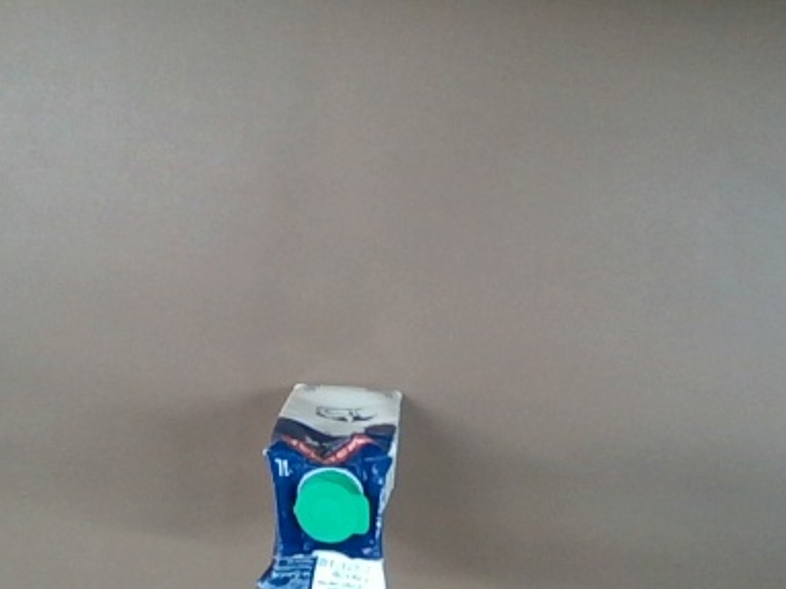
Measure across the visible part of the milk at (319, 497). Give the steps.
Physical size ~ 5.3 cm
Edge pixels: (276, 494), (387, 502)
Apparent size = sqrt((387 - 276)**2 + (502 - 494)**2) = 111 px
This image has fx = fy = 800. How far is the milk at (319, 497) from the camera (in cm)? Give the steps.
Depth = focal length * physical size / apparent size = 800 * 5.3 / 111 = 38.2 cm
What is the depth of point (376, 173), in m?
0.540
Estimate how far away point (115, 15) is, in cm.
54.0
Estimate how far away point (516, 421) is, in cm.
55.1
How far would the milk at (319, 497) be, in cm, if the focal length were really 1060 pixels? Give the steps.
Depth = focal length * physical size / apparent size = 1060 * 5.3 / 111 = 50.6 cm
